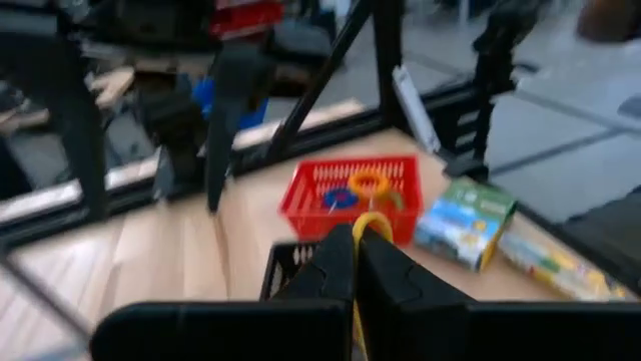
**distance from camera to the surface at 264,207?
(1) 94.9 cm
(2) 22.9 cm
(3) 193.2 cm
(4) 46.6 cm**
4

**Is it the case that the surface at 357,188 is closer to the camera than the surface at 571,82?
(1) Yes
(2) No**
1

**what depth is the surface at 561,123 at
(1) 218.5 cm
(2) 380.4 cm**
1

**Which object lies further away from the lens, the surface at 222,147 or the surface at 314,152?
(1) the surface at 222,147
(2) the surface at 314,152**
2

